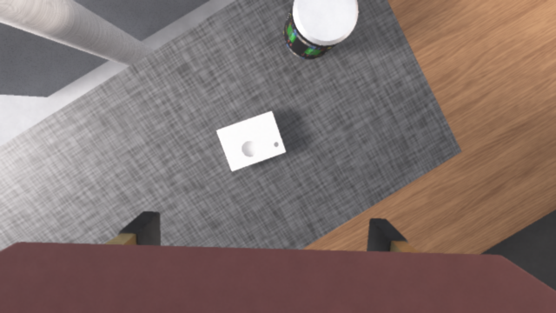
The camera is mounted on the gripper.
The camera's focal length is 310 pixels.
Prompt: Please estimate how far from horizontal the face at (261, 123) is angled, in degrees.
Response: 0

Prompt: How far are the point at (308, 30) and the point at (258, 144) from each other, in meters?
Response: 0.17

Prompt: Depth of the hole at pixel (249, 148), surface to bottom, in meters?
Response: 0.01

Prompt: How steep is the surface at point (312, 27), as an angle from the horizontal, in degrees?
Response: 0

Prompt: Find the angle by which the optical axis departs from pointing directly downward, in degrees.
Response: 10

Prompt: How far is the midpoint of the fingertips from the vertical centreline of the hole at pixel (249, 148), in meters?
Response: 0.01

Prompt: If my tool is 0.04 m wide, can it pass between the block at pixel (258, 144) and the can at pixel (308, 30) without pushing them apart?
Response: yes

